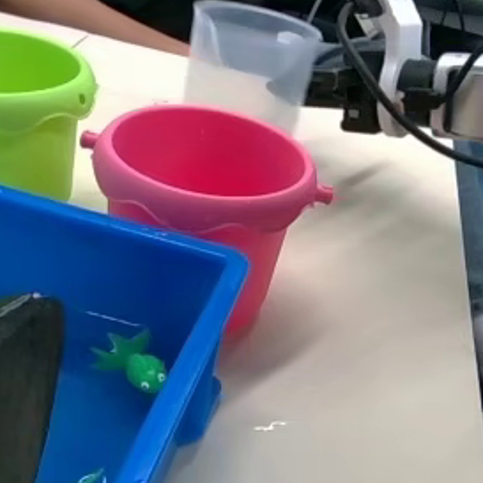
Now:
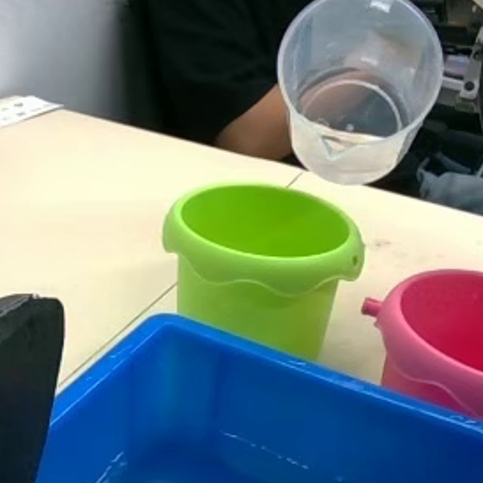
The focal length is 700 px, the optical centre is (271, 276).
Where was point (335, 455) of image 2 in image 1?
[43, 277]
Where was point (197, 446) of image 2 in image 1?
out of view
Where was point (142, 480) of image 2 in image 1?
out of view
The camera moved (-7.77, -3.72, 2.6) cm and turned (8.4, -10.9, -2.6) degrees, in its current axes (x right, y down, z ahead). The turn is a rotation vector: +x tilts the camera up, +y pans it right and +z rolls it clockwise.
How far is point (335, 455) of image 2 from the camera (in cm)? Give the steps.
Same point in image 1: (43, 277)
Lens distortion: small
Without the rotation = (43, 277) rotated by (-8.4, 10.9, 2.6) degrees = (180, 371)
Disparity in x = 180 - 335 = -155 px
Pixels from centre = 180 - 271 = -91 px
Depth = (focal length * move right - pixels from centre * move ahead) / disparity = (700 * (-7.77) - (-91) * 2.6) / (-155) = (-5439 - (-236.6)) / (-155) = -5202.4 / (-155) = 33.6 cm
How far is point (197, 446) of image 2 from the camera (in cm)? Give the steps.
Same point in image 1: out of view, so can't triangulate
Estimated depth ≈ 35.5 cm
